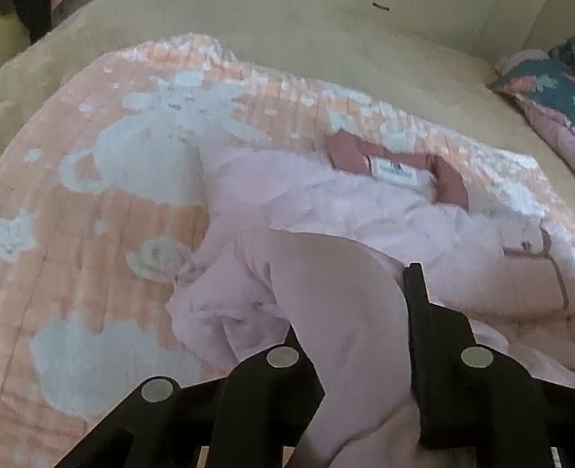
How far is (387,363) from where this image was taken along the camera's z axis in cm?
8.4

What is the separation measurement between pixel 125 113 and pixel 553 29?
292.9 cm

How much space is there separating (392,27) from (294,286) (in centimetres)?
180.8

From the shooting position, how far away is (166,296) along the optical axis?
0.37 meters

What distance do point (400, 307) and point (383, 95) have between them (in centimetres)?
88.8

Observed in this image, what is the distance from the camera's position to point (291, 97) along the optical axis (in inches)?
28.31

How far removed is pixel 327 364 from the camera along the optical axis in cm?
8.6

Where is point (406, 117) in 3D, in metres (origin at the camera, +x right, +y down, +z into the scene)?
(0.241, -0.240, 0.792)

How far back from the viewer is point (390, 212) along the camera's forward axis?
43.6 cm

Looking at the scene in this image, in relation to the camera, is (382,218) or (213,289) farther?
(382,218)

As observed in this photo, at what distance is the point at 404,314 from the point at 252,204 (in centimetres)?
32.1

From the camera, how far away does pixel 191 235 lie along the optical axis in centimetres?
43.5

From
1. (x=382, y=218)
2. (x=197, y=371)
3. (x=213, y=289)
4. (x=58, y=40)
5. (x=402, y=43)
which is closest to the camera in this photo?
(x=213, y=289)

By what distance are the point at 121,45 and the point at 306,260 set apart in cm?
78.0

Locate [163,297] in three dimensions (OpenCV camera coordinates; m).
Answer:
(-0.117, 0.061, 0.369)

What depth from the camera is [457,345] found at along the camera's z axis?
0.09 metres

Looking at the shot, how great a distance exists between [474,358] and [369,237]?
1.078 ft

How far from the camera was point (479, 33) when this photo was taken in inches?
96.10

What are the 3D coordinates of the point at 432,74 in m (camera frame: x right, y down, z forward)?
(0.465, -0.526, 1.211)

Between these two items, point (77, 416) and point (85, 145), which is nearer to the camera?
point (77, 416)

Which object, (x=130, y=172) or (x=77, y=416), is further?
(x=130, y=172)

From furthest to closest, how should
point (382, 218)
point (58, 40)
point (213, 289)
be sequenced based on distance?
1. point (58, 40)
2. point (382, 218)
3. point (213, 289)

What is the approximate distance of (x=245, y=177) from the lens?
0.43 metres
